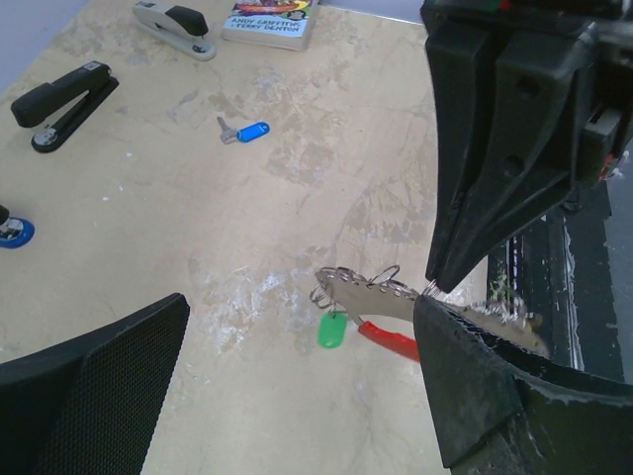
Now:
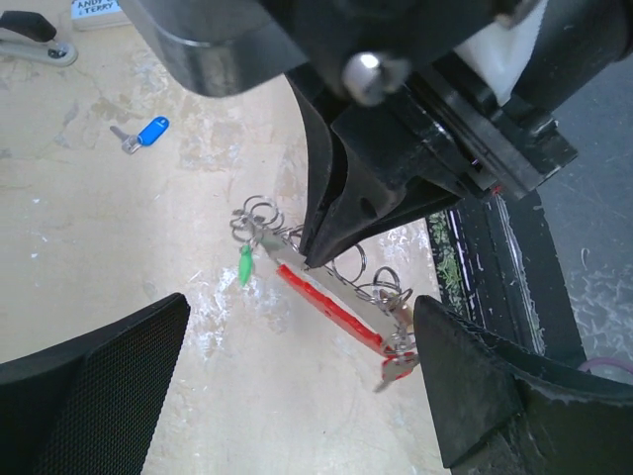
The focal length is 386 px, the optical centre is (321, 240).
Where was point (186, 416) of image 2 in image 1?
[177, 403]
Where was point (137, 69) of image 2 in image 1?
[259, 80]
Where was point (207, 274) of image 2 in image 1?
[252, 271]
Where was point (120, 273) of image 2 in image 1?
[172, 241]
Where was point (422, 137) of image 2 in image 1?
moved
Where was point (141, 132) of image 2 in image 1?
[242, 129]
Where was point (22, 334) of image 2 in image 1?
[62, 263]
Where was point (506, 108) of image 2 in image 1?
moved
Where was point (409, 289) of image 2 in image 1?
hidden
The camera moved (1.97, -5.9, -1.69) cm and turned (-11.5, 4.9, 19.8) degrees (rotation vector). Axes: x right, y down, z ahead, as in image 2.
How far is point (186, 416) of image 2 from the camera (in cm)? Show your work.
Same point in image 1: (177, 403)
Lens distortion: small
Without the rotation = (177, 403) rotated by (11.5, -4.9, -19.8) degrees = (200, 364)
Disparity in y = 364 − 416 = -52 px
Pixels from centre = 364 − 240 = 124 px
Depth = (focal length × move down − pixels from centre × move ahead) ÷ disparity = (386 × (-5.9) − 124 × (-1.69)) ÷ (-52) = (-2277.4 − (-209.56)) ÷ (-52) = -2067.84 ÷ (-52) = 39.8 cm
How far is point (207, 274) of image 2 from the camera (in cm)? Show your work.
Same point in image 1: (252, 271)
Lens distortion: small
Without the rotation = (252, 271) rotated by (11.5, -4.9, -19.8) degrees = (220, 222)
Disparity in y = 222 − 274 = -52 px
Pixels from centre = 222 − 240 = -18 px
Depth = (focal length × move down − pixels from centre × move ahead) ÷ disparity = (386 × (-5.9) − (-18) × (-1.69)) ÷ (-52) = (-2277.4 − 30.42) ÷ (-52) = -2307.82 ÷ (-52) = 44.4 cm
